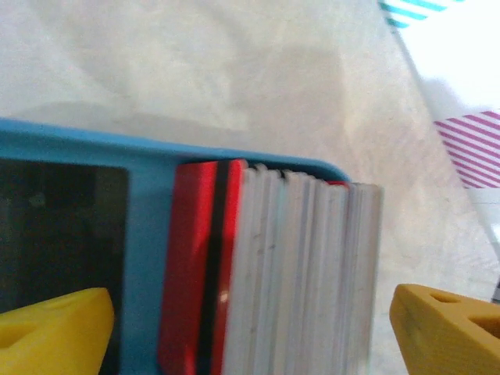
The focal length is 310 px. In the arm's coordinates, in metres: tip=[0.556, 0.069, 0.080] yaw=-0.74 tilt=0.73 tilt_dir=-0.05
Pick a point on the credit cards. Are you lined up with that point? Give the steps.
Credit cards: pixel (301, 266)
Where the gripper would land if lowered vertically: (249, 303)
Error right in the image ≈ 0.022 m
Error up in the image ≈ 0.008 m
Image right, in the arm's axes = (cos(yaw), sin(yaw)) = (cos(-0.74), sin(-0.74)) = (0.738, -0.674)
Image up, in the arm's axes = (-sin(yaw), cos(yaw)) = (0.674, 0.738)
Move = error right × image right + error up × image up = 0.022 × (0.738, -0.674) + 0.008 × (0.674, 0.738) = (0.022, -0.009) m
New position = tip + move = (0.556, 0.069) + (0.022, -0.009) = (0.578, 0.060) m
Length of the move = √(0.022² + (-0.009)²) = 0.024 m
Lined up (within 0.02 m)? 0.024 ≥ 0.02, so no
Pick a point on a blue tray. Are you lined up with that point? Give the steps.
Blue tray: pixel (149, 226)
Where the gripper would land if lowered vertically: (249, 303)
Error right in the image ≈ -0.013 m
Error up in the image ≈ 0.019 m
Image right, in the arm's axes = (cos(yaw), sin(yaw)) = (cos(-0.74), sin(-0.74)) = (0.738, -0.674)
Image up, in the arm's axes = (-sin(yaw), cos(yaw)) = (0.674, 0.738)
Move = error right × image right + error up × image up = -0.013 × (0.738, -0.674) + 0.019 × (0.674, 0.738) = (0.003, 0.023) m
New position = tip + move = (0.556, 0.069) + (0.003, 0.023) = (0.559, 0.092) m
Length of the move = √(0.003² + 0.023²) = 0.023 m
Lined up (within 0.02 m)? 0.023 ≥ 0.02, so no
